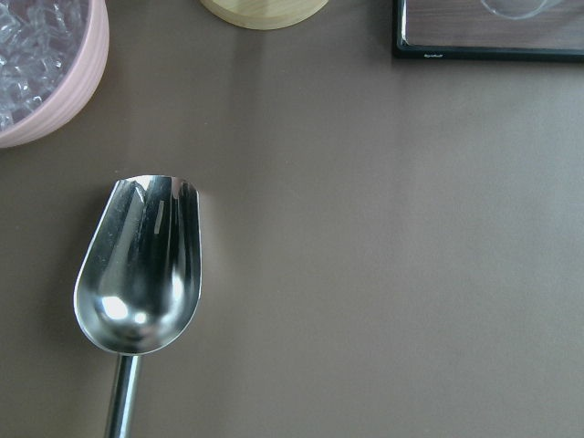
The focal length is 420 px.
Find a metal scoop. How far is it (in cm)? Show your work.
Location: (141, 265)
Edges: (76, 283), (187, 325)
Apparent size = √((187 - 76)² + (325 - 283)²) = 119 px
True size ≈ 9.3 cm
Distance from the camera = focal length · true size / apparent size = 420 · 9.3 / 119 = 32.8 cm
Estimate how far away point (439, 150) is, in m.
0.373
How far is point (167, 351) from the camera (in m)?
0.364
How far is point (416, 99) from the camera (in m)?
0.376
